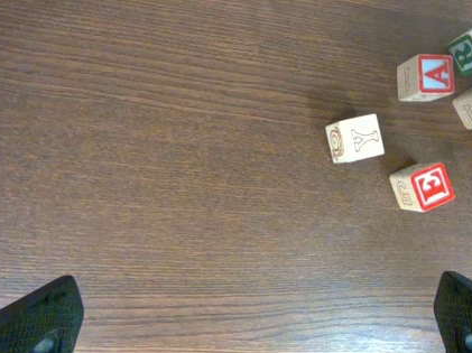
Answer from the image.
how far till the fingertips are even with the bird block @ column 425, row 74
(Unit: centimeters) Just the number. 20.5
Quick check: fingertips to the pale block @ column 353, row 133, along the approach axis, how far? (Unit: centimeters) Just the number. 17.5
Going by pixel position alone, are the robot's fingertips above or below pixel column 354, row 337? above
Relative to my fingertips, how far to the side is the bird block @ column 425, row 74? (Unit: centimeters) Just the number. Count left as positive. -12.4
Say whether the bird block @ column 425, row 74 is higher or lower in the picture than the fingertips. higher
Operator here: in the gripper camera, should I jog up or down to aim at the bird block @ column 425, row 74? up
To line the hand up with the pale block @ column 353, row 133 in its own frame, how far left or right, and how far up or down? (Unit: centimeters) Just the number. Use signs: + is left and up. -6.7, -2.2
